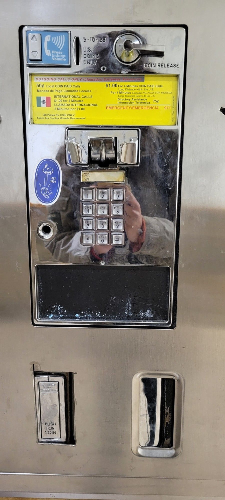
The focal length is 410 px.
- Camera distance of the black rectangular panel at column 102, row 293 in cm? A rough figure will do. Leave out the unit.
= 53
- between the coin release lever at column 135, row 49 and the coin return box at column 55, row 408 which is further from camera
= coin return box
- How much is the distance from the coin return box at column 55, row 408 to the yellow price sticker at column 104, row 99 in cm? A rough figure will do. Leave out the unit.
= 40
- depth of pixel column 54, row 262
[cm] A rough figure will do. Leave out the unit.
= 52
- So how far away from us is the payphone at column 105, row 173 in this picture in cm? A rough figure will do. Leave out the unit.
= 49
